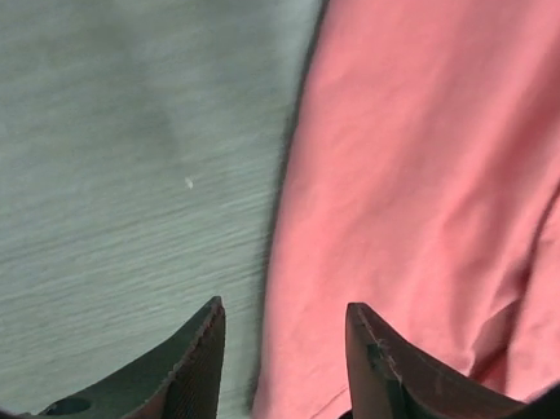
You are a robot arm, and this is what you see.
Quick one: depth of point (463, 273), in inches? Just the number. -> 9.2
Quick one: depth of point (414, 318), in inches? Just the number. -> 10.1
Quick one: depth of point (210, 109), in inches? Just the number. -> 6.9
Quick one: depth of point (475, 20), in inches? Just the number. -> 6.6
